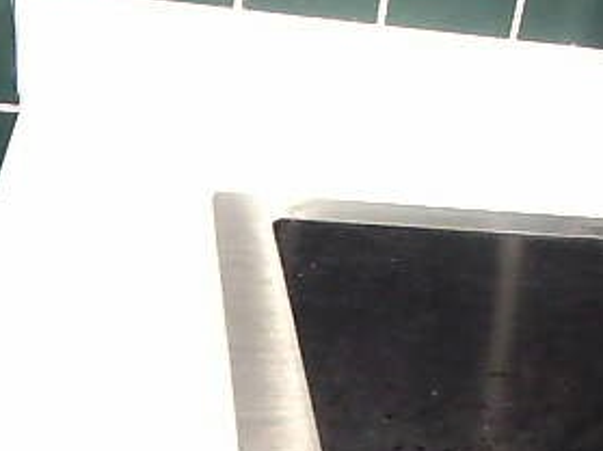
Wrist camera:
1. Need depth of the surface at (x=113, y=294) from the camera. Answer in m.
~0.353 meters
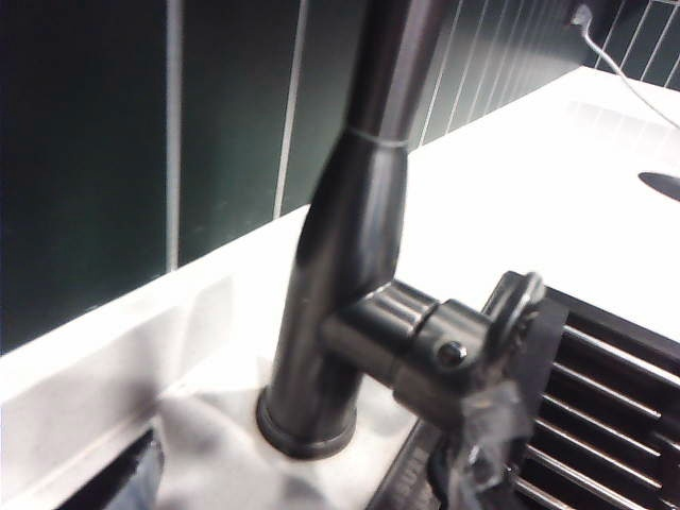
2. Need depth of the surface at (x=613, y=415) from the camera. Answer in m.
~0.361 meters
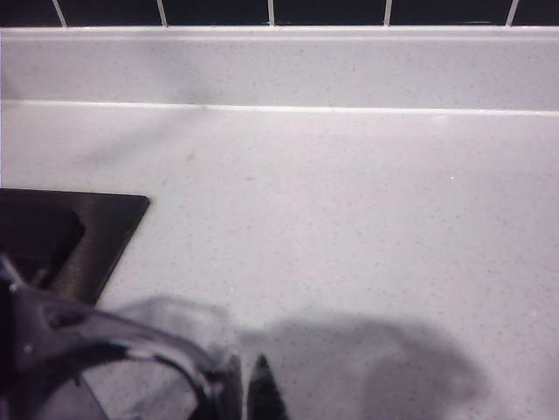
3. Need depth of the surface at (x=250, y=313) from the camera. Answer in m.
~0.175 meters
